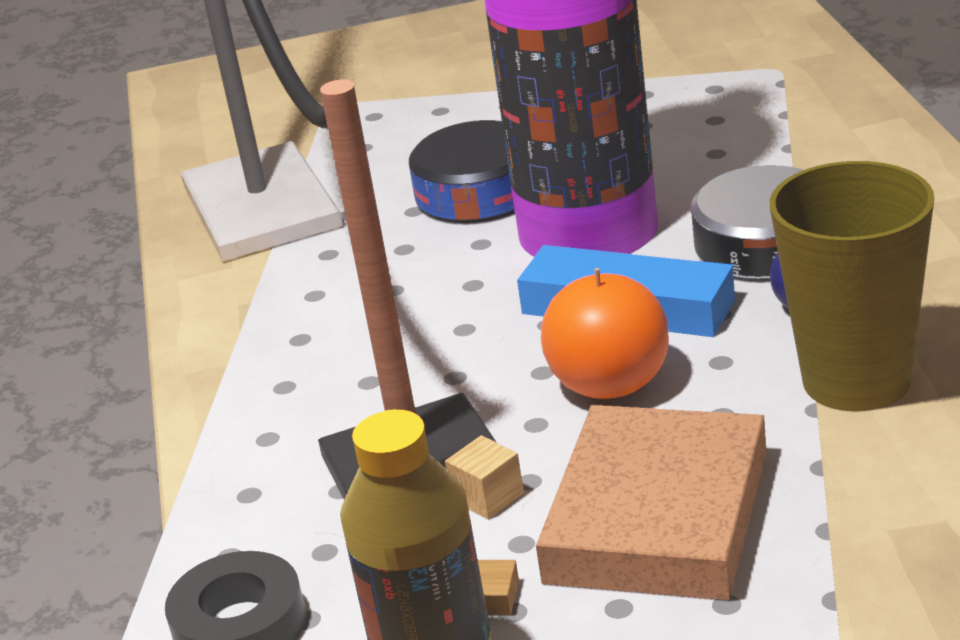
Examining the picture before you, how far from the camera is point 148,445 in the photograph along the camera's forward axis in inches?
81.88

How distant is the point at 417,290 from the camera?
1.099 metres

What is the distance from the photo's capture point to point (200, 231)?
1203 millimetres

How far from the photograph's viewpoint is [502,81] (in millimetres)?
1059

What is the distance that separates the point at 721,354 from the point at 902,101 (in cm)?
32.1

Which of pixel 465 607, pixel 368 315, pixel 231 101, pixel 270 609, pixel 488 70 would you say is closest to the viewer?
pixel 465 607

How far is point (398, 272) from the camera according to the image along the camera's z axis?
1121 mm

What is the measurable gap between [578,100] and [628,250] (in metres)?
0.109

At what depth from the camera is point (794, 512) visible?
0.873 m

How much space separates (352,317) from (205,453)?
5.67 inches

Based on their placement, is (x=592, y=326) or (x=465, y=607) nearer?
(x=465, y=607)

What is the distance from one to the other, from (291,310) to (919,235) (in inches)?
15.62

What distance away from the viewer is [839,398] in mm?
933

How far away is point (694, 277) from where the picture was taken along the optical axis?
1.023 metres

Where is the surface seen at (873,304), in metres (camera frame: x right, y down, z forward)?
(0.194, -0.008, 0.891)

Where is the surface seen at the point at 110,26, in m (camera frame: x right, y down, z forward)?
(-0.657, -0.522, 3.213)

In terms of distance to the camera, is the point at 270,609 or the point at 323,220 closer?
the point at 270,609

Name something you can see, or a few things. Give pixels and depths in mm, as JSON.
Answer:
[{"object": "cup", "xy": [854, 277], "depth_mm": 881}]
